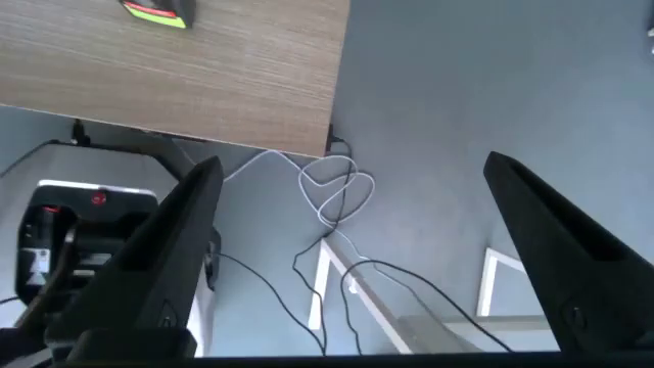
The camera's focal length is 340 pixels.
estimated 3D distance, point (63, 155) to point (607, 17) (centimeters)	203.1
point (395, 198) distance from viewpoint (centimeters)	124.0
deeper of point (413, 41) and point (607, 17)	point (607, 17)
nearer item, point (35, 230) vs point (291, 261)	point (35, 230)
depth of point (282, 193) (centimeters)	114.2
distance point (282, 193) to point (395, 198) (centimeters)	42.0
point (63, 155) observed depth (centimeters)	80.5
